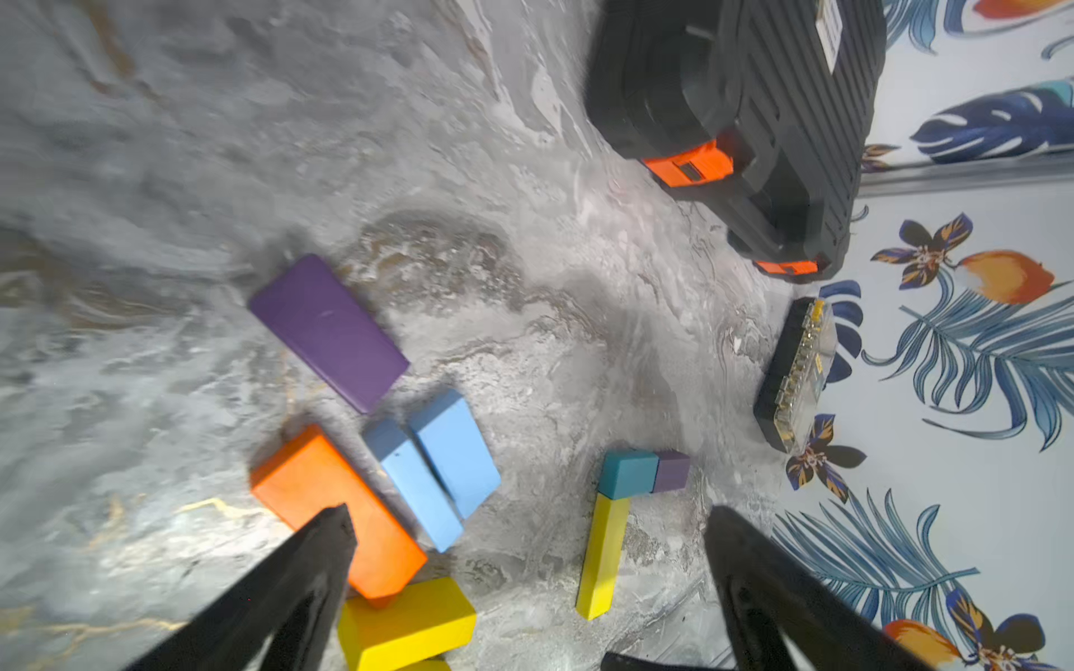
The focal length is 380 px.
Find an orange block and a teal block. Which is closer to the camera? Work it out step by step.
Orange block: at (307, 478), depth ≈ 15.0 cm
Teal block: at (628, 476), depth ≈ 29.9 cm
Comparison: 15.0 < 29.9
Answer: orange block
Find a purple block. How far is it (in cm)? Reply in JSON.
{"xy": [304, 306], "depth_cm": 14.2}
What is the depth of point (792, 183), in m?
0.32
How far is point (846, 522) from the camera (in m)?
0.61
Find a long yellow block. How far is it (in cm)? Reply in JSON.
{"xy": [609, 513], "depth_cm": 29.0}
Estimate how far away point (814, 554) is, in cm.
62.6
